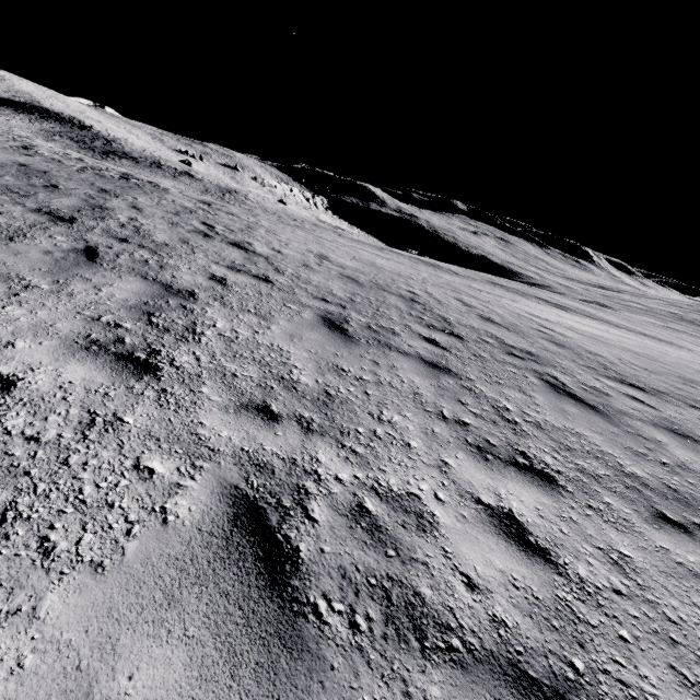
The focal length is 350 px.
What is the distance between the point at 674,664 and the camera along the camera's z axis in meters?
2.08

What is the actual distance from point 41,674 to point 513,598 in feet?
7.80

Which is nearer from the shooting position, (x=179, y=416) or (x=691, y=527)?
(x=179, y=416)

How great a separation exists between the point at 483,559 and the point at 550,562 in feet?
1.85

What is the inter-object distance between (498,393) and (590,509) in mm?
2100

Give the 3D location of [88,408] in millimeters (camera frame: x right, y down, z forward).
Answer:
(-2009, 449, 2684)

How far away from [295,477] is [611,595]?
2347mm

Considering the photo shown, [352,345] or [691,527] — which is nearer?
[691,527]

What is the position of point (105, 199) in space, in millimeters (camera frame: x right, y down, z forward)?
(-6826, -4200, 9773)

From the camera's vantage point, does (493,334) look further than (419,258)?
No

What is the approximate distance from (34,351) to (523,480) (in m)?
4.71

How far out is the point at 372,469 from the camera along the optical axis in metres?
2.94

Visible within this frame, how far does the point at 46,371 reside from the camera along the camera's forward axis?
9.67 feet

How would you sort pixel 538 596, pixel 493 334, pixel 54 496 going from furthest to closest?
pixel 493 334
pixel 538 596
pixel 54 496

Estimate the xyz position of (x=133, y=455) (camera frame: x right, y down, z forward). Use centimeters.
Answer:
(-148, 72, 239)

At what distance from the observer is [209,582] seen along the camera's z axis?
1.79 metres

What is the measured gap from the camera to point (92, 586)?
1.63 m

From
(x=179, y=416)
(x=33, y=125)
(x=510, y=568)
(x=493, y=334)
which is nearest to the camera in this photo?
(x=510, y=568)

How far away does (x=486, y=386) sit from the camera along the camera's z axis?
17.4 feet

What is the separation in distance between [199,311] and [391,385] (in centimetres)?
285

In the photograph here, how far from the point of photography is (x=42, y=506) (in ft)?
6.25

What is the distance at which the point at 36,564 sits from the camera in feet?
5.42

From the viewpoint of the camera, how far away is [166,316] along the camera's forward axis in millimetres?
4473
